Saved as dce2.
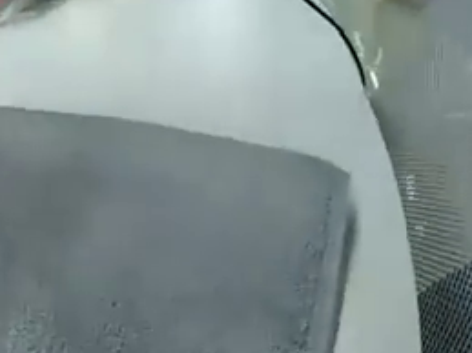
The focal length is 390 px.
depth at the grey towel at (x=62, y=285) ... 0.139 metres.
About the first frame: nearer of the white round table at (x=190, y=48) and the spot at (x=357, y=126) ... The spot at (x=357, y=126).
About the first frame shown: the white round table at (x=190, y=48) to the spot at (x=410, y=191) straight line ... 0.237 metres.
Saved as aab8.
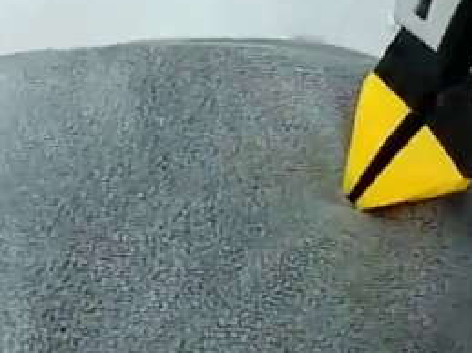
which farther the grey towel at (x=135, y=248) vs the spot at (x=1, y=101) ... The spot at (x=1, y=101).
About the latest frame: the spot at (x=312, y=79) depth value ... 0.179 metres.
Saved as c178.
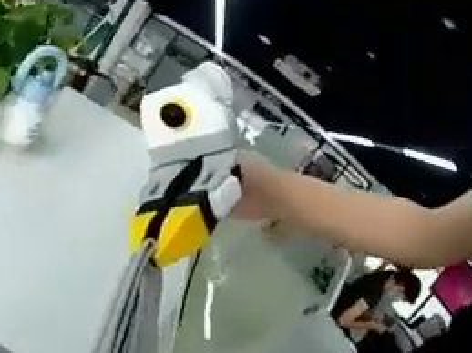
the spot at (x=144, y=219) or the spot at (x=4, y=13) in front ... The spot at (x=144, y=219).
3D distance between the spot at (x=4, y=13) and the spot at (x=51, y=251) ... 0.443 metres.
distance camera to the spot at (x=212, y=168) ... 0.311 metres.
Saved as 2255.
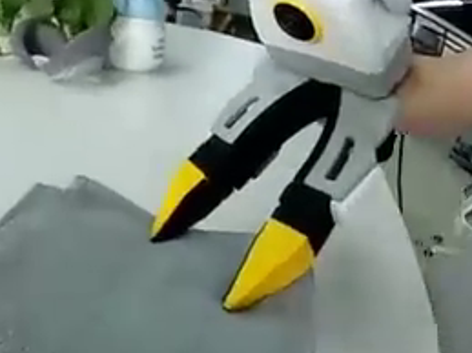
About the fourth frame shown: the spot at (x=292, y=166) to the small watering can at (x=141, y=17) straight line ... 0.364 metres.
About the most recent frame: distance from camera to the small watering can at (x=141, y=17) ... 0.598 metres.
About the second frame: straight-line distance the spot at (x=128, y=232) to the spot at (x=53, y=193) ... 0.034 metres.
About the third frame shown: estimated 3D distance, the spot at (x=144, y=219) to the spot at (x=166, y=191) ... 0.042 metres.
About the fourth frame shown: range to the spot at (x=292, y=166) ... 0.434 metres.
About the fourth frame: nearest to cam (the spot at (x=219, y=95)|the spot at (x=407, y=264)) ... The spot at (x=407, y=264).
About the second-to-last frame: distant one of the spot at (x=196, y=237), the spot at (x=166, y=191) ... The spot at (x=166, y=191).
